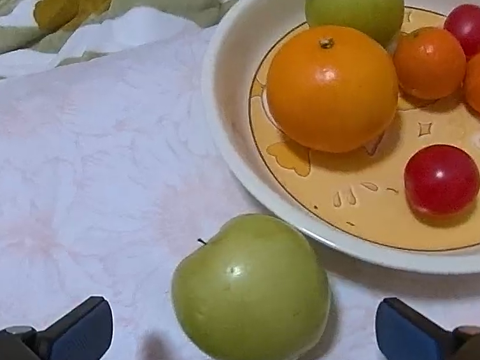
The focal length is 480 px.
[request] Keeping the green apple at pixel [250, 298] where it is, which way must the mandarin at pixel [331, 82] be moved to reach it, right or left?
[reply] left
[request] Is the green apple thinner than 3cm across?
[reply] nope
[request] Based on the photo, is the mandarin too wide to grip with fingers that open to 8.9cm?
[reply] nope
